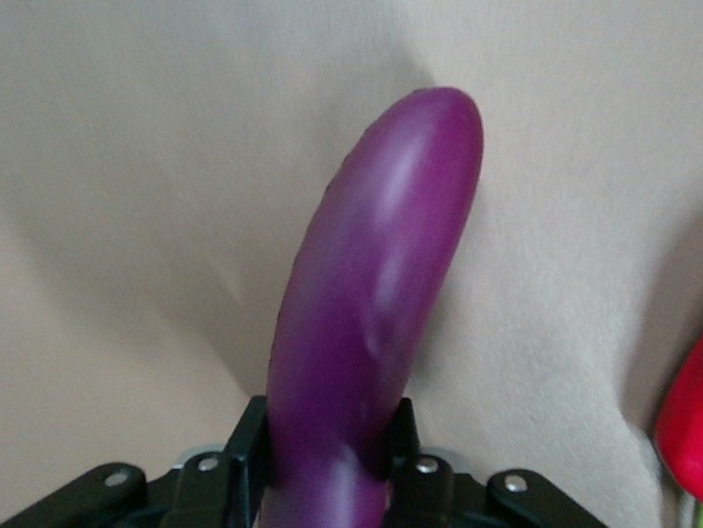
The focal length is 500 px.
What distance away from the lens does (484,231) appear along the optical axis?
15.9cm

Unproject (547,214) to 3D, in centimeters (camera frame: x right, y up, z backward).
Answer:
(6.2, 1.5, -15.6)

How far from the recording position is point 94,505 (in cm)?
10.2

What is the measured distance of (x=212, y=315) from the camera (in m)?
0.175

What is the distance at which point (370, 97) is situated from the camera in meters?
0.156

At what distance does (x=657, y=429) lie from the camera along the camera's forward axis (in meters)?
0.155

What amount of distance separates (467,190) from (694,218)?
8.0 cm

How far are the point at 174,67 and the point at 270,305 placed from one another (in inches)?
3.30

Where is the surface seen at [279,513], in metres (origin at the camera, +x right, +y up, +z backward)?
(-0.020, -0.071, -0.142)

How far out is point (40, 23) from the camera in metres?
0.165

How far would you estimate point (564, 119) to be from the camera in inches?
5.92

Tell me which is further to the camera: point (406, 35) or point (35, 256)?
point (35, 256)

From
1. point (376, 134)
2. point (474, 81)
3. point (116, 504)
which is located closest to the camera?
point (116, 504)

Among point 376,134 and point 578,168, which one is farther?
point 578,168

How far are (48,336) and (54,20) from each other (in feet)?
0.358

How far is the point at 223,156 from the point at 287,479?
10.1 cm

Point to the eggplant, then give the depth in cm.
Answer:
(377, 292), 12.1 cm

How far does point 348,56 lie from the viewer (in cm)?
15.5
